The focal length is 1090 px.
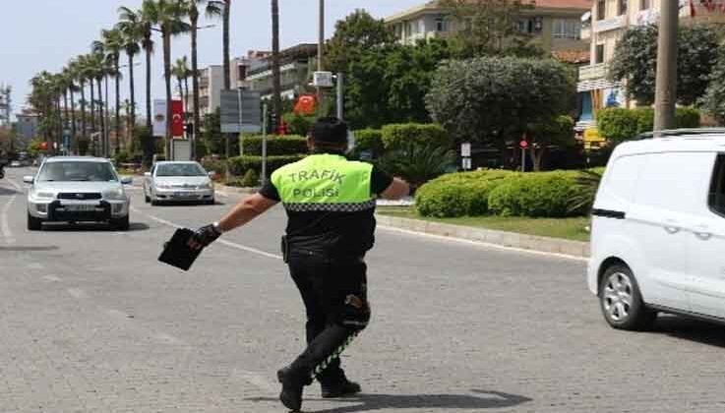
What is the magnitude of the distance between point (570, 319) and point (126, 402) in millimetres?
5047

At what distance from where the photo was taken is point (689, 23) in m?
50.2

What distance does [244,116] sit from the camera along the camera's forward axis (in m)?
49.5

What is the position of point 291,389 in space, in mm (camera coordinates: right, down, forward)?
(-391, 1013, 6004)

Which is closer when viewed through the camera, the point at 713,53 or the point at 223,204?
the point at 223,204

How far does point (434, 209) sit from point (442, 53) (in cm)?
4026

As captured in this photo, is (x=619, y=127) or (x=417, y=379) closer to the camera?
(x=417, y=379)

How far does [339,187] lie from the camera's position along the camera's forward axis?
598 cm

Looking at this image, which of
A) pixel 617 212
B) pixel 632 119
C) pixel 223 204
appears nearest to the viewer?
pixel 617 212

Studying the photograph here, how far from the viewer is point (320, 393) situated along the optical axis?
6.72 meters

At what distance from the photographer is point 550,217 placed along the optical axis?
860 inches

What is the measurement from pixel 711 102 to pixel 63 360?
33.4 meters

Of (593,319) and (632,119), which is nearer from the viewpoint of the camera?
(593,319)

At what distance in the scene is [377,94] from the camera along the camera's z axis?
6494 centimetres

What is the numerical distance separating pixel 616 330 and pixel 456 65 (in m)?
40.3

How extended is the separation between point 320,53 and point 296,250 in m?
37.6

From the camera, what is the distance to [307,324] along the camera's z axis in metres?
6.35

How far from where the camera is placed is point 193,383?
23.1 feet

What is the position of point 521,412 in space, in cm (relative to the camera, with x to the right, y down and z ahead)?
(92, 118, 624)

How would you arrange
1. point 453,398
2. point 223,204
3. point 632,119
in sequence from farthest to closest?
point 632,119 > point 223,204 > point 453,398

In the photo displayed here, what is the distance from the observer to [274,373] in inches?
292

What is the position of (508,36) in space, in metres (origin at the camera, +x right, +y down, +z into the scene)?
(8.51, -9.92, 63.56)

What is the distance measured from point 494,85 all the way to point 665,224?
3860cm
